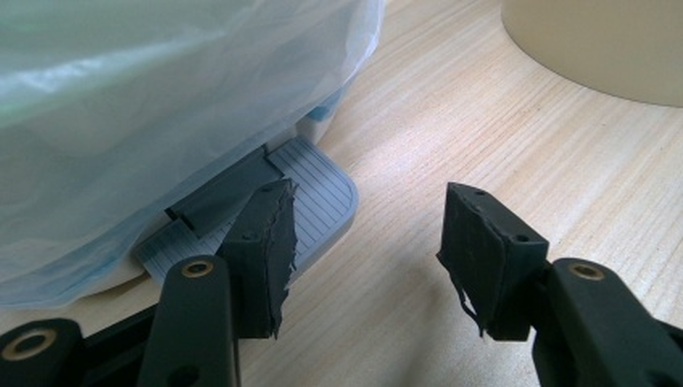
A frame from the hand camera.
Q: How far is pixel (258,71) from me, looking through this camera? Report lengths in cm. Tell me briefly.
A: It's about 7.9 cm away.
Q: What's the distance between pixel (474,276) and pixel (142,126)? Report lengths in cm. Tell me briefly.
A: My estimate is 7.8 cm.
Q: Pixel (408,60) — depth? Report lengths in cm. Tell me briefly.
A: I'd estimate 18.2 cm.
